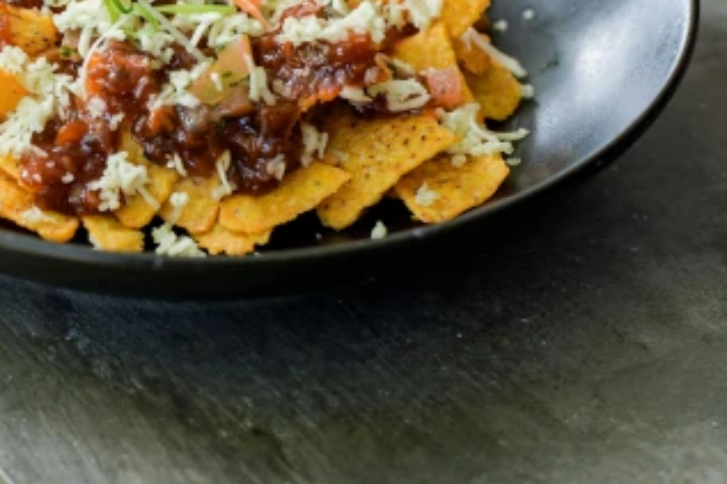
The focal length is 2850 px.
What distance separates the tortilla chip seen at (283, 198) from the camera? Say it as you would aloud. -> twenty-six inches
